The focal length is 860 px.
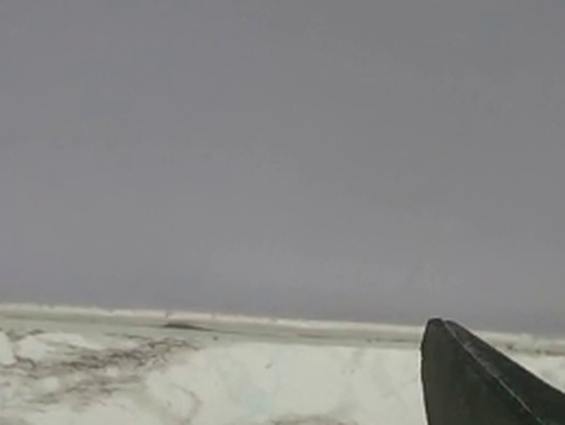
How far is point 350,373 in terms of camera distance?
601mm

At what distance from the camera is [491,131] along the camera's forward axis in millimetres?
491

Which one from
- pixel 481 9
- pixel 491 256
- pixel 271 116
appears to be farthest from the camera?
pixel 491 256

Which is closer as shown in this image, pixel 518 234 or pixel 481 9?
pixel 481 9

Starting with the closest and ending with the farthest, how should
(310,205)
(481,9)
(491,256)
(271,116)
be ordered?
(481,9) < (271,116) < (310,205) < (491,256)

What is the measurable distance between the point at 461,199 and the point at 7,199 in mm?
279

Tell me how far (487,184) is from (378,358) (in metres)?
0.16

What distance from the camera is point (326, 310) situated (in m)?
0.62

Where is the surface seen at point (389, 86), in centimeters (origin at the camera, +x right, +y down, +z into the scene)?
(5.7, -6.8, 46.3)

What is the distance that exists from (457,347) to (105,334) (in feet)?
1.61

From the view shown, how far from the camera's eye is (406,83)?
0.46 metres

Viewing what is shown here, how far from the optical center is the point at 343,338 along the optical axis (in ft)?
2.04

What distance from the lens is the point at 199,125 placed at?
18.88 inches

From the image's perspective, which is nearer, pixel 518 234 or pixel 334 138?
pixel 334 138

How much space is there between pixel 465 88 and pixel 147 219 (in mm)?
209

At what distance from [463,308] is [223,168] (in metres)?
0.22

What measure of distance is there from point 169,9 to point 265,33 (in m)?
0.05

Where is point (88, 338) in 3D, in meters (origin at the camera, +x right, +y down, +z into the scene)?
(-0.135, 0.088, 0.586)

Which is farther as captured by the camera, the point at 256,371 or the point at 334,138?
the point at 256,371

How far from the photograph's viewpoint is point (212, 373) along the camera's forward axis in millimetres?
583

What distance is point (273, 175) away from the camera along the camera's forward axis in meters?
0.51

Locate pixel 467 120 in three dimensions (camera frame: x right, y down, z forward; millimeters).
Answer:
(103, -51, 483)

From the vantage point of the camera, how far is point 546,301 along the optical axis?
619mm
